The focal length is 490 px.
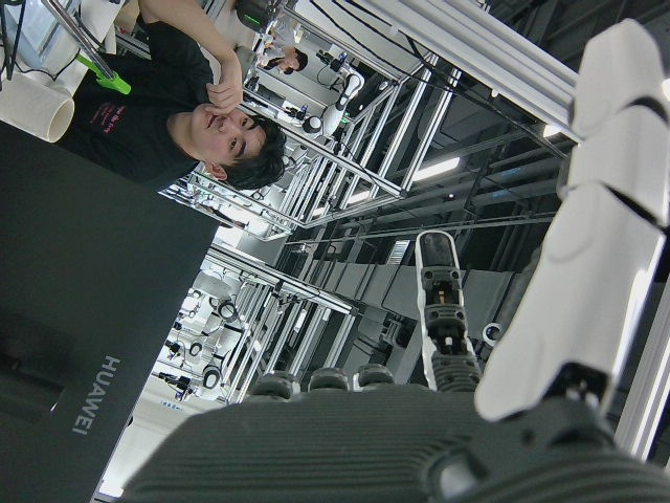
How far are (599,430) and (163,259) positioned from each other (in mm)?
610

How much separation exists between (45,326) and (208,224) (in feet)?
0.77

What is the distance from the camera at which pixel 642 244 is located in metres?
0.08

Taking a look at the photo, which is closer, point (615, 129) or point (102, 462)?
point (615, 129)

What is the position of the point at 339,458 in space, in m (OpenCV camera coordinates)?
(0.001, 0.035, 0.083)

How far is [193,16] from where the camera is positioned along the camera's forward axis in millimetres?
1128

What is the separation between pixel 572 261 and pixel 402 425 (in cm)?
4.1

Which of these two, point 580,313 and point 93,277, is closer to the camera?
point 580,313

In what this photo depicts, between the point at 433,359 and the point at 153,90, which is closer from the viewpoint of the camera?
the point at 433,359

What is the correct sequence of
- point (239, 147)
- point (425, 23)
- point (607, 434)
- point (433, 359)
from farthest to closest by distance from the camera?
1. point (239, 147)
2. point (425, 23)
3. point (433, 359)
4. point (607, 434)

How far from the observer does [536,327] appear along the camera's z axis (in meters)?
0.08

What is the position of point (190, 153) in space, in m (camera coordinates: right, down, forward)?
(-0.381, -0.264, 1.264)

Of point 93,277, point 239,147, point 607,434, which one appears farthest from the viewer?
point 239,147

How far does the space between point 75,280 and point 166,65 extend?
2.798 ft

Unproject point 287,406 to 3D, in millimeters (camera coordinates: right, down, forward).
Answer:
(-10, 29, 95)

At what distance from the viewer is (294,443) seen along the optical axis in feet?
0.28

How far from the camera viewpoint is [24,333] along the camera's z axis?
1.961ft

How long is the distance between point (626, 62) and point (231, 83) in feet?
3.88

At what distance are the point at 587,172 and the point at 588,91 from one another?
21 millimetres

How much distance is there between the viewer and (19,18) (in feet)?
2.16

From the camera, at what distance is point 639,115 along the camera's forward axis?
0.09 metres

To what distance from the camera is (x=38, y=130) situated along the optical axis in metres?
0.79

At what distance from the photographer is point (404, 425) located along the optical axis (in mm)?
88
